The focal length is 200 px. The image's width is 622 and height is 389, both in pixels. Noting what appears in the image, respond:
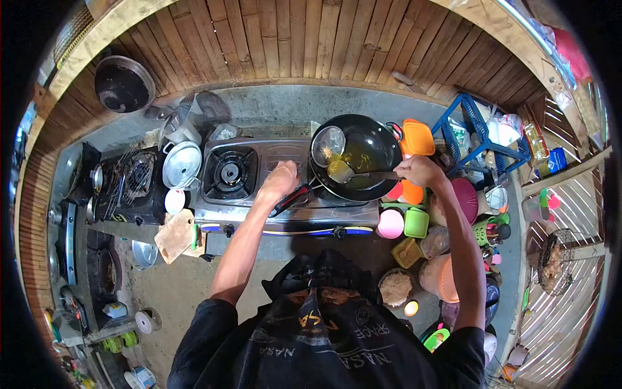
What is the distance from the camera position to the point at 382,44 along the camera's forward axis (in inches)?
16.85

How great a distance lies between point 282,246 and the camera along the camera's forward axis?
2.528 feet

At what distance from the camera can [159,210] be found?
2.250 feet

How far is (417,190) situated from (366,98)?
42.9 centimetres

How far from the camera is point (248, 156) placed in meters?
0.712

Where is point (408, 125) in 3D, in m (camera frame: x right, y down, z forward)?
(0.394, -0.319, 0.716)

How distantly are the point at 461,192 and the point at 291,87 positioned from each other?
2.622ft

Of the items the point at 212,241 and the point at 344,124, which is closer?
the point at 344,124

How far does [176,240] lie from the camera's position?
0.707 m

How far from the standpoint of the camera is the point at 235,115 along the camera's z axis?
2.539 ft

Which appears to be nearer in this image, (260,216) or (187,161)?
(260,216)

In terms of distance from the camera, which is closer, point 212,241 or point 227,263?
point 227,263

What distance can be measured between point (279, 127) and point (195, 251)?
0.676 meters

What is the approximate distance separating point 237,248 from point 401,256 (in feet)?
2.130

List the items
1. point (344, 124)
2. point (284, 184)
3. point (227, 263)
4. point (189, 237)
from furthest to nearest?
point (189, 237) > point (344, 124) > point (284, 184) > point (227, 263)

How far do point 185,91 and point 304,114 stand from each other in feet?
1.714

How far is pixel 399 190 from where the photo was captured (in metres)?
0.768

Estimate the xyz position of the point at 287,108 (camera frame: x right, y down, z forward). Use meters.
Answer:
(-0.110, -0.388, 0.756)

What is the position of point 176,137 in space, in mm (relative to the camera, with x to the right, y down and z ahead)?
(-577, -271, 657)

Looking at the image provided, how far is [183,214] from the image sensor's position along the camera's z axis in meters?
0.733

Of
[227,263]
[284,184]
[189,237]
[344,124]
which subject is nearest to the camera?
[227,263]

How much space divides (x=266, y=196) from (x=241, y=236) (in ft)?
0.312

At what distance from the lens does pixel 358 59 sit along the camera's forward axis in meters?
0.504
